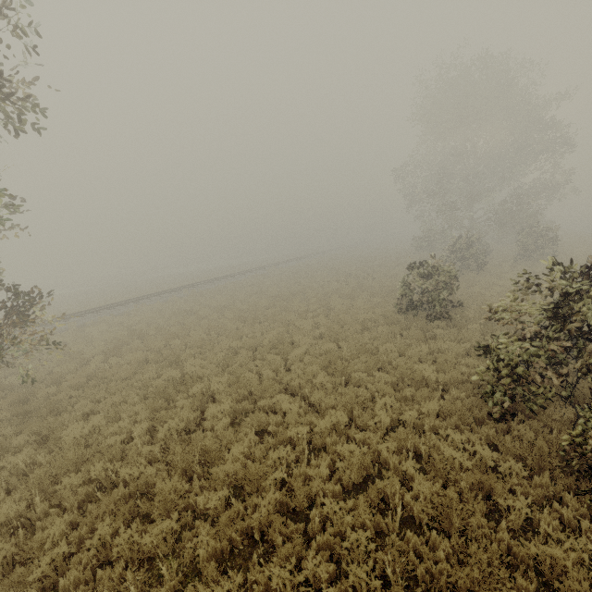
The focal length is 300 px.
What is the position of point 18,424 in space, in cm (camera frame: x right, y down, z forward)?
(-859, 396, 915)

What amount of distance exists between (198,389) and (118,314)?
1837 cm

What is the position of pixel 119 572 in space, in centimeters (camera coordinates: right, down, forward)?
(-266, 416, 446)

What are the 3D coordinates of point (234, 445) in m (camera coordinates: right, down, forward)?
(-1.41, 3.42, 6.77)

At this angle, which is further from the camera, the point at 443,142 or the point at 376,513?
the point at 443,142

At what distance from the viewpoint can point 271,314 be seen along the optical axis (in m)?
17.5

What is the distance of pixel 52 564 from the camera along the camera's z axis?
457 cm

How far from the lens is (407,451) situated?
640 centimetres

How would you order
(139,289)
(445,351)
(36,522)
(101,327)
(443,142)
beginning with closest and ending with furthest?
(36,522) < (445,351) < (101,327) < (443,142) < (139,289)

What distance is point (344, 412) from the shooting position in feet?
24.8

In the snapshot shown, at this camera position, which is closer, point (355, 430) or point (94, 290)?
point (355, 430)

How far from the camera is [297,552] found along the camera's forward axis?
4.42 m

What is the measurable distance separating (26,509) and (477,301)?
17959mm

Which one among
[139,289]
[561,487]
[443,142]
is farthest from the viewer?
[139,289]

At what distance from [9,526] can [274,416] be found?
17.4ft

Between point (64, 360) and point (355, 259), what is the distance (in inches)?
1335

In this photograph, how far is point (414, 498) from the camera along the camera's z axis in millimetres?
5188

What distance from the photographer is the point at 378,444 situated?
656 centimetres

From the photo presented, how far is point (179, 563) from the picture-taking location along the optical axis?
15.6 ft

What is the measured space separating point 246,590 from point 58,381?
12.1 meters

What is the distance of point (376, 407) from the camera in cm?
732

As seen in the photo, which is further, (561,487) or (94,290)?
(94,290)
